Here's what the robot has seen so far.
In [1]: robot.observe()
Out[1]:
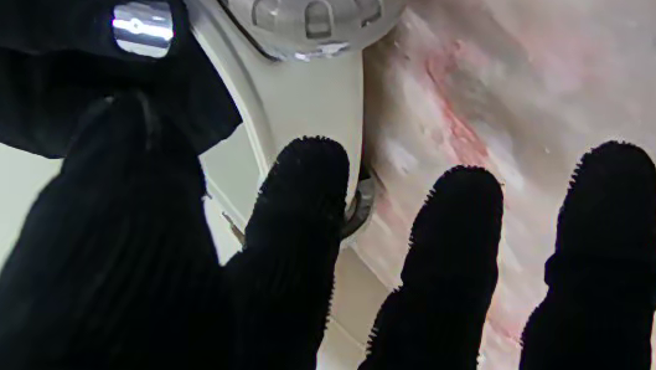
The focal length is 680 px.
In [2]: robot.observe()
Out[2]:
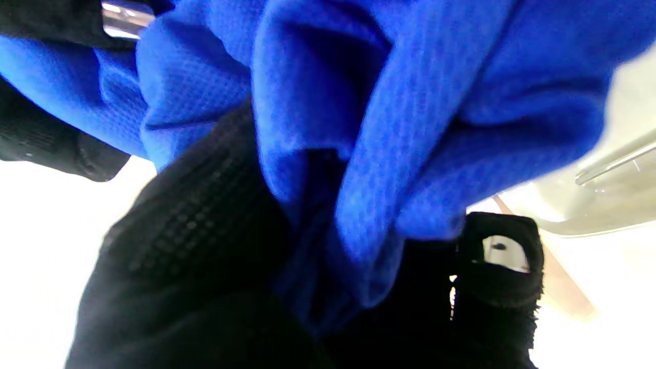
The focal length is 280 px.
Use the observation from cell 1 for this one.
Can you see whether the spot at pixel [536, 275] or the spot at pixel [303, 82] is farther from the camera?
spot at pixel [536, 275]
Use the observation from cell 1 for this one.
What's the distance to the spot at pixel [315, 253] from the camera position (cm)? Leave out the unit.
13.2
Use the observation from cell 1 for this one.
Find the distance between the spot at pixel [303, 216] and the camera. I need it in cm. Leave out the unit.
13.5
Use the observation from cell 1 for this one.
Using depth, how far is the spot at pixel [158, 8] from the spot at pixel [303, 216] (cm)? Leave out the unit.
5.5
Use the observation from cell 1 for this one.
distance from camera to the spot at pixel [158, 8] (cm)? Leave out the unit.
14.2
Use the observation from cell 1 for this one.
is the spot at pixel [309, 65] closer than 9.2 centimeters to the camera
No.
